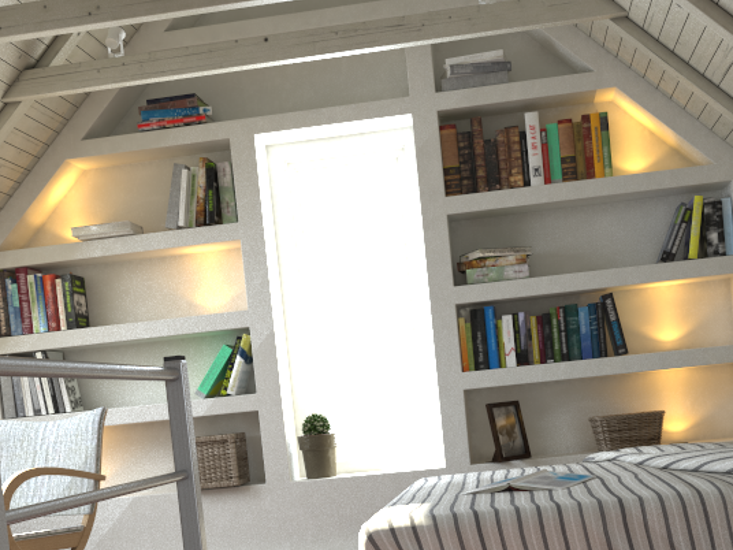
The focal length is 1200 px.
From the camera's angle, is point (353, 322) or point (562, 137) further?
point (353, 322)

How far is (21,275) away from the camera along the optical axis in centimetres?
481

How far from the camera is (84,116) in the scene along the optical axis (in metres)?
4.81

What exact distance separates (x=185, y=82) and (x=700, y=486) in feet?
9.86

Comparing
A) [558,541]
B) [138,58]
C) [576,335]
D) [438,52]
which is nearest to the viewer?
[558,541]

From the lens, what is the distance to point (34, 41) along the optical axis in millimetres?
4235

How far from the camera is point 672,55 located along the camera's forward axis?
13.3 ft

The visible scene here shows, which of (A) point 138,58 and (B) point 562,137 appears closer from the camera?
(A) point 138,58

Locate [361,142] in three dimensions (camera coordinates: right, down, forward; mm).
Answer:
(-18, -504, 4861)

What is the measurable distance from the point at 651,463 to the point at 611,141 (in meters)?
1.71

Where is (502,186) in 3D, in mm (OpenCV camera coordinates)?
(508, -321, 4613)

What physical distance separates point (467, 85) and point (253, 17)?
93 cm

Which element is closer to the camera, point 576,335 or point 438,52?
point 576,335

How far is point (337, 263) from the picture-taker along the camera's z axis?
4.99 meters

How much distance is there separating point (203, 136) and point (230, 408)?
3.40 feet

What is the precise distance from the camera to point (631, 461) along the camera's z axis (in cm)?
350

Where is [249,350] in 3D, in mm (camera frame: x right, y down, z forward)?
(-456, 295, 4707)

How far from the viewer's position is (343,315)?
497cm

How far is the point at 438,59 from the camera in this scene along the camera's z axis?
191 inches

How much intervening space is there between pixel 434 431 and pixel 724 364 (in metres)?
1.14

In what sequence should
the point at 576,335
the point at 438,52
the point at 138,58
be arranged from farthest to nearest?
the point at 438,52, the point at 576,335, the point at 138,58

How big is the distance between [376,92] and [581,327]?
4.03 feet

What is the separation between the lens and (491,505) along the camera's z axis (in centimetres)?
273
